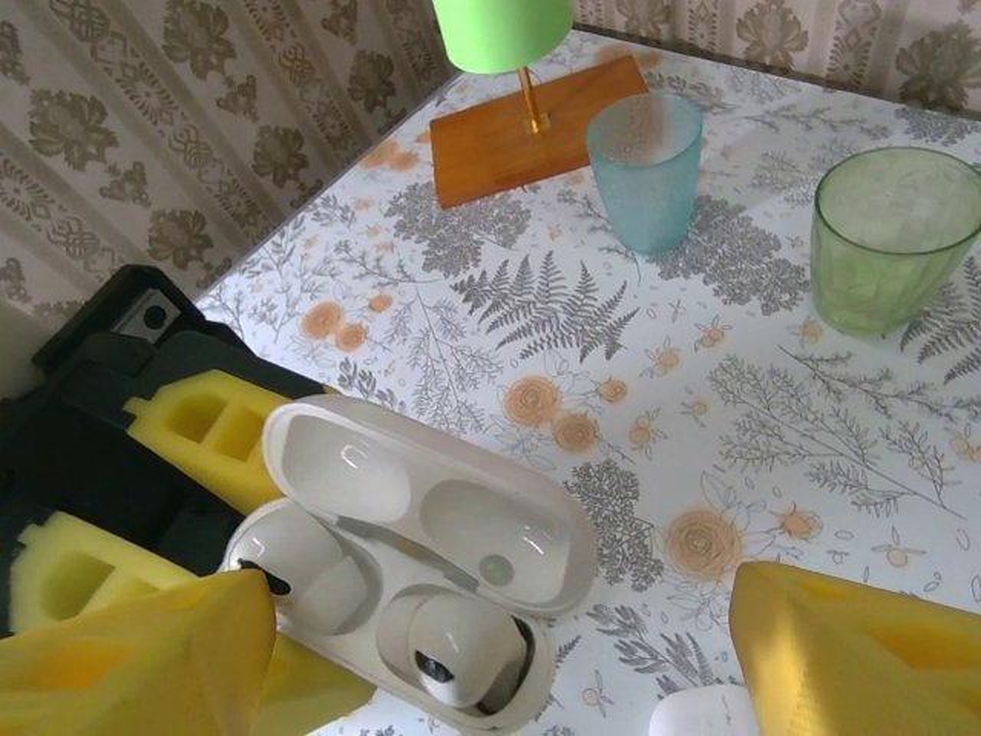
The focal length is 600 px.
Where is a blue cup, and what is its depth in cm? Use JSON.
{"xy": [646, 138], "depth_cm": 41.9}
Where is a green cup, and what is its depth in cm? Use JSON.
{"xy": [897, 210], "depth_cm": 35.6}
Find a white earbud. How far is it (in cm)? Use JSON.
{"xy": [318, 586], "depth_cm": 9.7}
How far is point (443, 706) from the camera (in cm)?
8.8
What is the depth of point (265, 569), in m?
0.098
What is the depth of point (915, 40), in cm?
45.8
